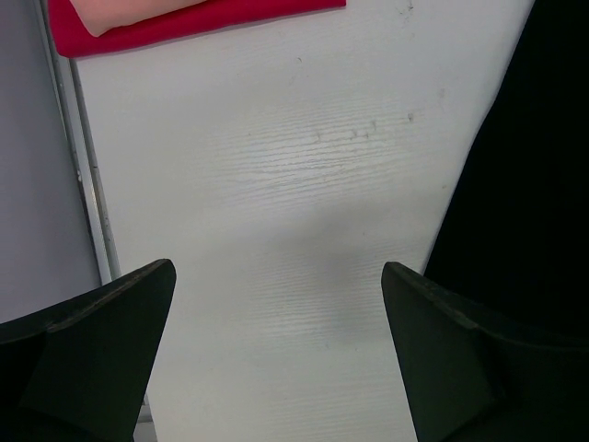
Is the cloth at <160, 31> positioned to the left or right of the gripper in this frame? Left.
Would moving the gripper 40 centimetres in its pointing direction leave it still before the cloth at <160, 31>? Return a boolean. False
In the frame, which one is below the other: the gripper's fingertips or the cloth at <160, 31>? The gripper's fingertips.
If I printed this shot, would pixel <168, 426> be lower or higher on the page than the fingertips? Lower.
